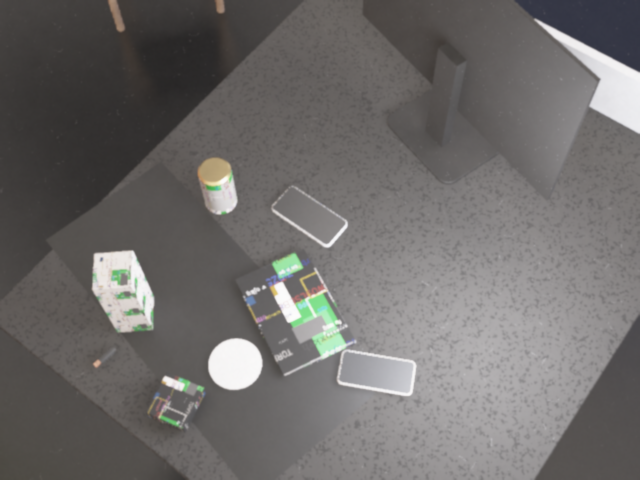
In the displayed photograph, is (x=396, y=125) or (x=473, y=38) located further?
(x=396, y=125)

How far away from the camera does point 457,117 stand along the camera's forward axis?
6.206ft

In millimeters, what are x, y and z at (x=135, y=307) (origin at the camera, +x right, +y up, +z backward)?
(-339, -124, -1578)

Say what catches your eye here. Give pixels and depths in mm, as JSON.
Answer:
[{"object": "can", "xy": [217, 185], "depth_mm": 1693}, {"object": "coaster", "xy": [235, 364], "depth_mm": 1635}]

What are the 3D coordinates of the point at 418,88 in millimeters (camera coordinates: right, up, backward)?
(223, 342, -1943)

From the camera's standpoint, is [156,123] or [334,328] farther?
[156,123]

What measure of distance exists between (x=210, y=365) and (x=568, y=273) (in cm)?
73.0

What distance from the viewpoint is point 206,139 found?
188.6 cm

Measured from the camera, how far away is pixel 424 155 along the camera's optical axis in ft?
6.056

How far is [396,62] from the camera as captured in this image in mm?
1980

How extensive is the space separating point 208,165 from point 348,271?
1.150 feet

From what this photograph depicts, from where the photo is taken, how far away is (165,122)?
3.020 meters

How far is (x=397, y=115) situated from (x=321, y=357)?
585 millimetres

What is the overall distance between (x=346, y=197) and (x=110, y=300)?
54.5 cm

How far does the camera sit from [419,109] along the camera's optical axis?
1.903 meters

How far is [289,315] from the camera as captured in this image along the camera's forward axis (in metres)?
1.670

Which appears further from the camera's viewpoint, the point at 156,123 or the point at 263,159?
the point at 156,123

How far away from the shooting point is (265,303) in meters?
1.682
